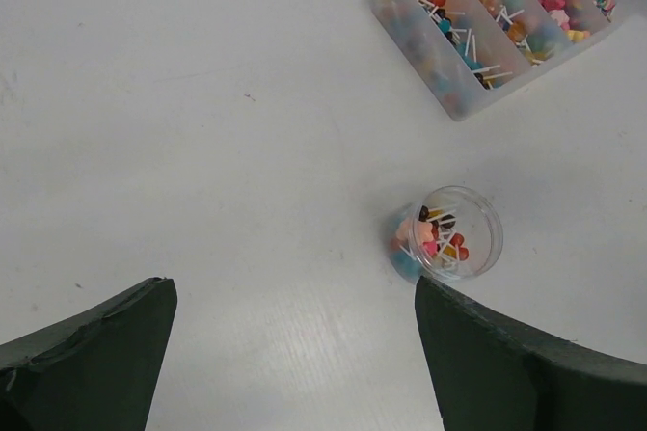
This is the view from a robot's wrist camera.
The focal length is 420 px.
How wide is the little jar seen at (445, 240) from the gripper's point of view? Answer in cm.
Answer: 10.0
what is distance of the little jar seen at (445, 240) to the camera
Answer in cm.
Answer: 37.5
